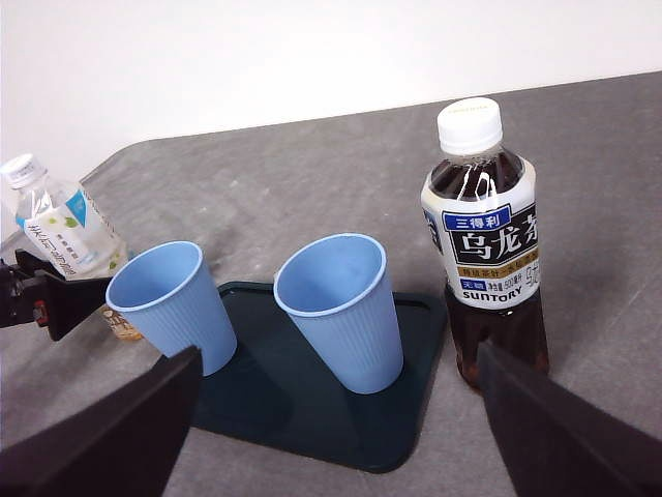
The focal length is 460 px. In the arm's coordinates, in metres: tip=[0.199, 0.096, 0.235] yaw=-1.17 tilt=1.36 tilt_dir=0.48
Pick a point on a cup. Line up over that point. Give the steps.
Cup: at (152, 287)
Spot straight below the gripper: below the picture
Gap right in the picture ≈ -0.218 m
Gap up in the picture ≈ 0.246 m
Picture right, in the arm's axes = (cos(yaw), sin(yaw)) = (cos(-1.17), sin(-1.17)) = (0.390, -0.921)
Picture up, in the arm's axes = (-sin(yaw), cos(yaw)) = (0.921, 0.390)
Move = gap right * picture right + gap up * picture up = -0.218 * (0.390, -0.921) + 0.246 * (0.921, 0.390) = (0.142, 0.297) m
Target = tip + move = (0.199, 0.096) + (0.142, 0.297) = (0.341, 0.393) m
Distance to move = sqrt(0.142^2 + 0.297^2) = 0.329 m
Lined up before the move (within 0.02 m)? 0.329 >= 0.02, so no
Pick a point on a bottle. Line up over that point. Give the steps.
Bottle: at (479, 194)
Spot straight below the gripper: below the picture
Gap right in the picture ≈ 0.060 m
Gap up in the picture ≈ 0.121 m
Picture right, in the arm's axes = (cos(yaw), sin(yaw)) = (cos(-1.17), sin(-1.17)) = (0.390, -0.921)
Picture up, in the arm's axes = (-sin(yaw), cos(yaw)) = (0.921, 0.390)
Move = gap right * picture right + gap up * picture up = 0.060 * (0.390, -0.921) + 0.121 * (0.921, 0.390) = (0.135, -0.008) m
Target = tip + move = (0.199, 0.096) + (0.135, -0.008) = (0.334, 0.088) m
Distance to move = sqrt(0.135^2 + (-0.008)^2) = 0.135 m
Lined up before the move (within 0.02 m)? 0.135 >= 0.02, so no
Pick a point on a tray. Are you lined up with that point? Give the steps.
Tray: at (274, 398)
Spot straight below the gripper: below the picture
Gap right in the picture ≈ -0.129 m
Gap up in the picture ≈ 0.168 m
Picture right, in the arm's axes = (cos(yaw), sin(yaw)) = (cos(-1.17), sin(-1.17)) = (0.390, -0.921)
Picture up, in the arm's axes = (-sin(yaw), cos(yaw)) = (0.921, 0.390)
Move = gap right * picture right + gap up * picture up = -0.129 * (0.390, -0.921) + 0.168 * (0.921, 0.390) = (0.104, 0.184) m
Target = tip + move = (0.199, 0.096) + (0.104, 0.184) = (0.303, 0.280) m
Distance to move = sqrt(0.104^2 + 0.184^2) = 0.211 m
Lined up (within 0.02 m)? 0.211 >= 0.02, so no
